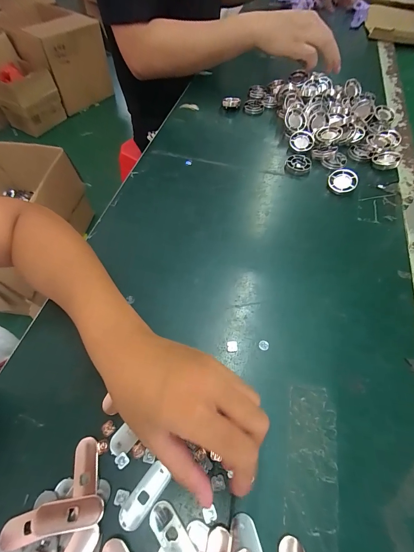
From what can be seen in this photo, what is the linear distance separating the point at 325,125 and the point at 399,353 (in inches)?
15.21

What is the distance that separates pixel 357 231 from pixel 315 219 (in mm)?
56

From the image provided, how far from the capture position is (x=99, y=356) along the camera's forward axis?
0.210 meters

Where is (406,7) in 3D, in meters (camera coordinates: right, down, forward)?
(0.745, -1.007, 0.990)

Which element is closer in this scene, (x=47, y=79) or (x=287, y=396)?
(x=287, y=396)

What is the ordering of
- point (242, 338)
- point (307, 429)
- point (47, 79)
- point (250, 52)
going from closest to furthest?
point (307, 429) < point (242, 338) < point (250, 52) < point (47, 79)

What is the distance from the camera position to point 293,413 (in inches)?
9.72

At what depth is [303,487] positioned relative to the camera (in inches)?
8.68

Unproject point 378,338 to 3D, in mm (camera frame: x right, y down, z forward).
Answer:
(179, 65, 283)

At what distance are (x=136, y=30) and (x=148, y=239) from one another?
1.602 ft

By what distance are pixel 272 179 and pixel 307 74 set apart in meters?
0.311

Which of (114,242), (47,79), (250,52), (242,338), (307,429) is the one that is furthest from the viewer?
(47,79)

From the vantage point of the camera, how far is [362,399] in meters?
0.252

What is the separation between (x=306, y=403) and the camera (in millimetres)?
251

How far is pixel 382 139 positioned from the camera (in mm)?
442

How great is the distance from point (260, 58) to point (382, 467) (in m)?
0.727

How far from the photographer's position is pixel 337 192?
0.391 meters

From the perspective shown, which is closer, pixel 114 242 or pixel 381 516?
pixel 381 516

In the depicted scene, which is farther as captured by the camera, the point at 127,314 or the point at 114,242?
the point at 114,242

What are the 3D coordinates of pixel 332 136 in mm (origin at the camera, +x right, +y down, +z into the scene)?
(207, -231, 439)

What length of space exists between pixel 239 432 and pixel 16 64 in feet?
7.143

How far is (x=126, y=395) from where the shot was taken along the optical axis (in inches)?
7.58

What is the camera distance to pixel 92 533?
0.200 metres
